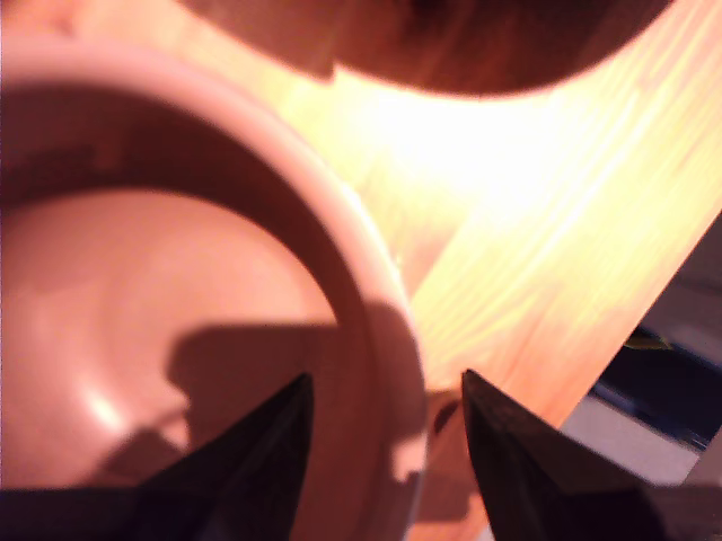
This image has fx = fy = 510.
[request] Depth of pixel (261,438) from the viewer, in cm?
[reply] Approx. 9.6 cm.
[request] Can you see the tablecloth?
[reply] No.
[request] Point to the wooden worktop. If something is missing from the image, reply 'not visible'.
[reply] (543,225)
